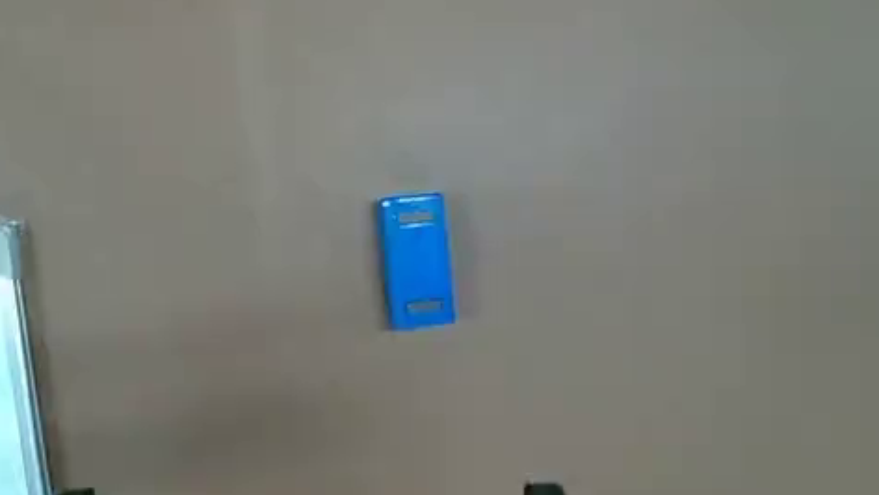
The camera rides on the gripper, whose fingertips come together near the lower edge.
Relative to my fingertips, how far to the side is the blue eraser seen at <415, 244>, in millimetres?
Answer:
54 to the right
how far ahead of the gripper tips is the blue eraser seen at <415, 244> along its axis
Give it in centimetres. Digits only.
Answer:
43.4
